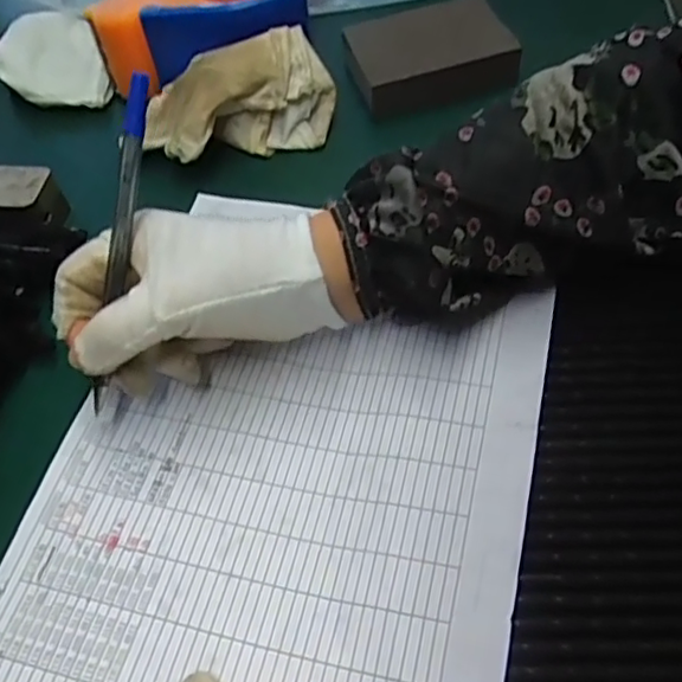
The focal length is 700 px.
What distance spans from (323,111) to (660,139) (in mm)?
217

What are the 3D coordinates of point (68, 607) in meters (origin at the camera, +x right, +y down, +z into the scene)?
(-0.109, 0.107, 0.281)

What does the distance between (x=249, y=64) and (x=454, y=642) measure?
324 mm

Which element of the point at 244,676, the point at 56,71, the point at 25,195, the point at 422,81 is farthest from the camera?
the point at 56,71

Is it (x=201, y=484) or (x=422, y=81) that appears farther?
(x=422, y=81)

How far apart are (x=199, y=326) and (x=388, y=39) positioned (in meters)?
0.24

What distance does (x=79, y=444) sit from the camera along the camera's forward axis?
0.32 m

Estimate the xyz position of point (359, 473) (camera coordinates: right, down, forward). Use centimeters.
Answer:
(0.8, 5.6, 29.9)

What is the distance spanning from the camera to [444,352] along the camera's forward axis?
1.064ft

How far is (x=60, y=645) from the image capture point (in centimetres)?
27.3

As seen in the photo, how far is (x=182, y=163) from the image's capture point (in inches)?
16.35

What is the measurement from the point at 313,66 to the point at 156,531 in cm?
28.1

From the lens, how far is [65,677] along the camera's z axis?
266 millimetres

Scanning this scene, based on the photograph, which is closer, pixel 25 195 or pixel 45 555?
pixel 45 555

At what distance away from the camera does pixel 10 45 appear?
1.579 ft

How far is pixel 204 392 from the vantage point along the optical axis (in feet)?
1.09

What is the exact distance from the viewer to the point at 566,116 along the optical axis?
0.919 feet

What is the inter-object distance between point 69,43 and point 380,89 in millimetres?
235

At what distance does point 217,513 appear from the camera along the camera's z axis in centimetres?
29.8

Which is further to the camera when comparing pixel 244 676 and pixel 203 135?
pixel 203 135

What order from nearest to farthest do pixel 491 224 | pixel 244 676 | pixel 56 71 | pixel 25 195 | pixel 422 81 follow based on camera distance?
pixel 244 676 < pixel 491 224 < pixel 25 195 < pixel 422 81 < pixel 56 71

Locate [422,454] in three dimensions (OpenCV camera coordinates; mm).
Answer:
(34, 48, 296)

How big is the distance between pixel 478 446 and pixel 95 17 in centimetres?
35.3
